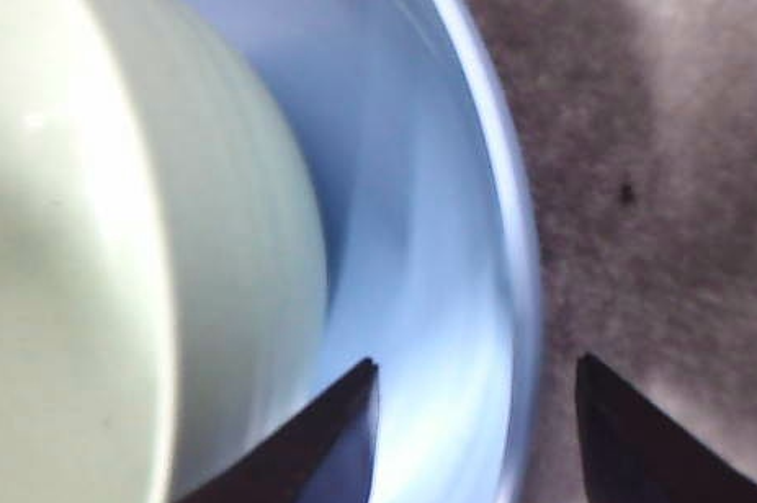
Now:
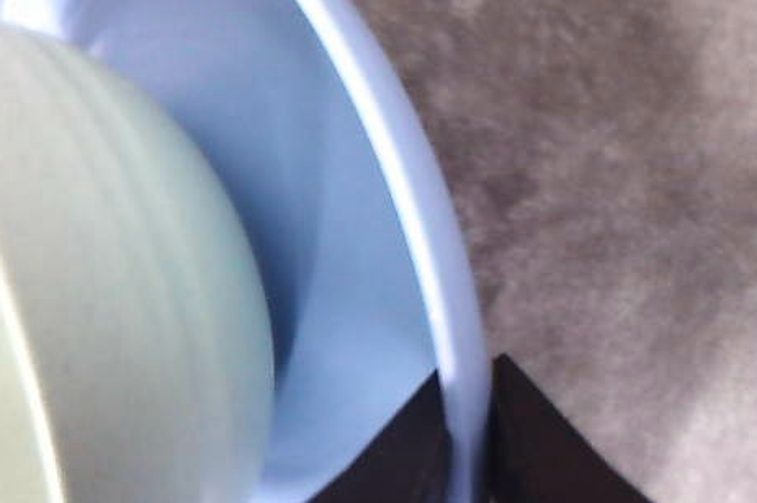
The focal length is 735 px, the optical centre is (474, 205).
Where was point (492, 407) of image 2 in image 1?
on the gripper
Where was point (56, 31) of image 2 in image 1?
out of view
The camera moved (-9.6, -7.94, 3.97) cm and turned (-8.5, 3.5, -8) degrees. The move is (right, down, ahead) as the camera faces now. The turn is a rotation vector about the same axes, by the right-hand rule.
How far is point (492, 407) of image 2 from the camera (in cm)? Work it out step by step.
Match in image 1: it moves with the camera, so can't triangulate
Depth by eye ≈ 10.5 cm
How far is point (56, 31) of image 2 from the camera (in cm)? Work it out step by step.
Match in image 1: out of view, so can't triangulate
Depth by eye ≈ 16.7 cm
